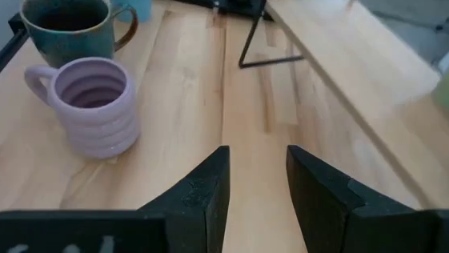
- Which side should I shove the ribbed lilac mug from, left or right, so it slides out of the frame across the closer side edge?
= right
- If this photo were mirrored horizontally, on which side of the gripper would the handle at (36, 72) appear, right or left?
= right
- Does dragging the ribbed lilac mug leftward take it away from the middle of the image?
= yes
